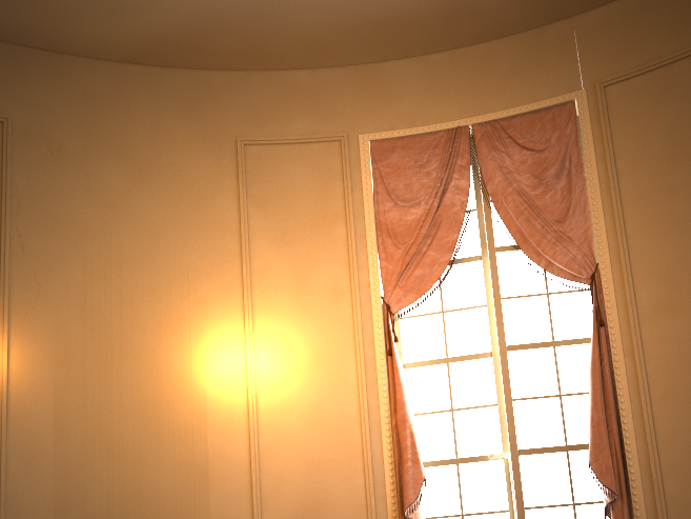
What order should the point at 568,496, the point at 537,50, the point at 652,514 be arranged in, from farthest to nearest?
1. the point at 537,50
2. the point at 568,496
3. the point at 652,514

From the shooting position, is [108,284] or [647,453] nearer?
[647,453]

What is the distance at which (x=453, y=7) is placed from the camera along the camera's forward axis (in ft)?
18.5

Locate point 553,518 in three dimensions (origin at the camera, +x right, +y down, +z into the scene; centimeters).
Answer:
(118, 147, 515)

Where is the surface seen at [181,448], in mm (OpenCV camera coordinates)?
(-939, 1082, 5298)

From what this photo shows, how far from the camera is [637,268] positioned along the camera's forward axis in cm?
519

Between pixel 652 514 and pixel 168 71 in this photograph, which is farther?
pixel 168 71

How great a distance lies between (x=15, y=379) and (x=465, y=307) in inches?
104

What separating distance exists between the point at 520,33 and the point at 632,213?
1426 millimetres

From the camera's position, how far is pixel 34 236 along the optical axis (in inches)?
213

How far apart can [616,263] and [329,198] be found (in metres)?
1.80

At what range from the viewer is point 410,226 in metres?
5.75

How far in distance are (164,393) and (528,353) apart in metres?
2.14

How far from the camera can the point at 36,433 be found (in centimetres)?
505

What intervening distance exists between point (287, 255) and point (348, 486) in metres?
1.46

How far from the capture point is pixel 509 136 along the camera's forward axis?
5795 millimetres

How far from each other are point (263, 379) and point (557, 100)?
244cm

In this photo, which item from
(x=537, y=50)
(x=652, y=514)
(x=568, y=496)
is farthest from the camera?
(x=537, y=50)

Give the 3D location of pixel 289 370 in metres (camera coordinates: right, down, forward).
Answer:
(-0.33, 0.66, 5.55)

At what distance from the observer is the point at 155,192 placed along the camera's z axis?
5778mm

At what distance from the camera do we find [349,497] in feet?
17.4

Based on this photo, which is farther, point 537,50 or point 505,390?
point 537,50

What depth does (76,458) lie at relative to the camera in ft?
16.7
